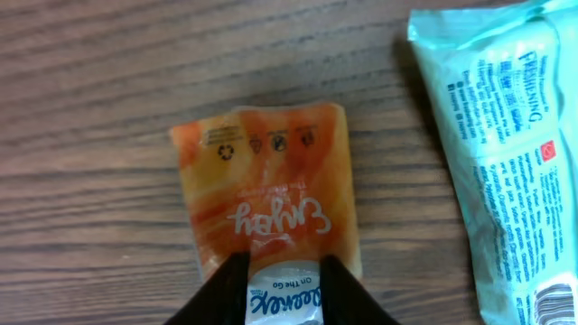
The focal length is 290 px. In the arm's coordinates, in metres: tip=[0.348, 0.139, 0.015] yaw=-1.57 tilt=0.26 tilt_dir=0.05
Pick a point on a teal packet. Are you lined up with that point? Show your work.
Teal packet: at (497, 53)
Going straight down, the gripper lands at: (285, 268)
Offset right in the picture ≈ 0.057 m
Offset up in the picture ≈ 0.066 m
Picture right, in the arm's axes = (cos(yaw), sin(yaw)) = (cos(-1.57), sin(-1.57)) = (0.001, -1.000)
Picture up, in the arm's axes = (-sin(yaw), cos(yaw)) = (1.000, 0.001)
Move = offset right × picture right + offset up × picture up = 0.057 × (0.001, -1.000) + 0.066 × (1.000, 0.001) = (0.066, -0.057) m
New position = tip + move = (0.348, 0.139) + (0.066, -0.057) = (0.414, 0.082) m
Length of the move = √(0.066² + (-0.057)²) = 0.087 m
Lined up (within 0.02 m)? 0.087 ≥ 0.02, so no
